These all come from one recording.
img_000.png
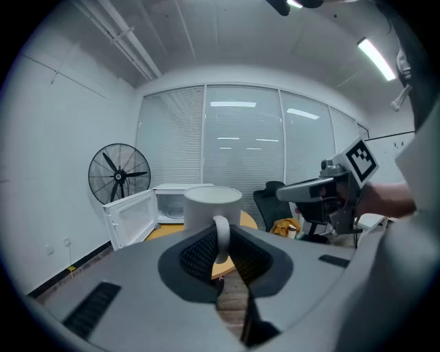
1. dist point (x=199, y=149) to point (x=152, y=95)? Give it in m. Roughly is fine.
1.3
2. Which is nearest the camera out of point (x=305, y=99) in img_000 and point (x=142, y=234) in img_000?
point (x=142, y=234) in img_000
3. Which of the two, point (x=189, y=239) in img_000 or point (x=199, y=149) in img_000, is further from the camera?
point (x=199, y=149) in img_000
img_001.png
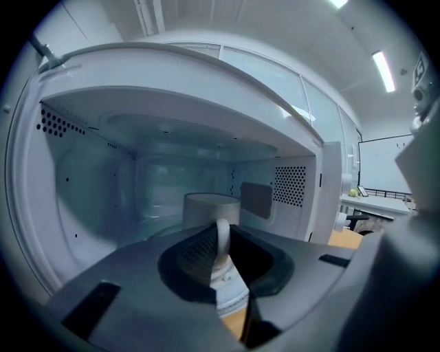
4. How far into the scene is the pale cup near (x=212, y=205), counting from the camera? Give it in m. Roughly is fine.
0.1
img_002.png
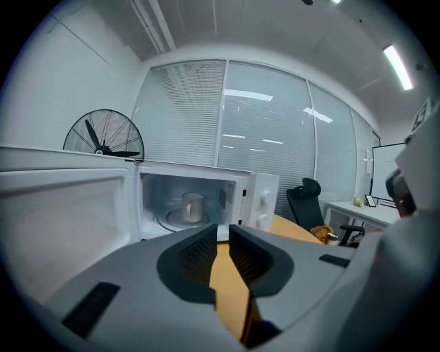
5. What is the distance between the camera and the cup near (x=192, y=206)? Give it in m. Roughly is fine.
0.3
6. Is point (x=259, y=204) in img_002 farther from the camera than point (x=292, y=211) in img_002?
no
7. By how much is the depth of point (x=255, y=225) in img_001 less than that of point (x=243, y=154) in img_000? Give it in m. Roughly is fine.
1.1
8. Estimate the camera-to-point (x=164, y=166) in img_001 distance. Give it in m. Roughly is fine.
0.3
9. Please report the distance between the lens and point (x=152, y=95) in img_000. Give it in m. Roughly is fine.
1.3
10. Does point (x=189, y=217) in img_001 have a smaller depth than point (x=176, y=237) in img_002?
no
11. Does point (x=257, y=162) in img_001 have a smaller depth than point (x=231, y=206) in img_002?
yes
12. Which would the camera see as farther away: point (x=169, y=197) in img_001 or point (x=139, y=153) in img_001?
point (x=169, y=197) in img_001
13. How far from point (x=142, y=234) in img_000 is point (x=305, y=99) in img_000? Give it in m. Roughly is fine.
2.5
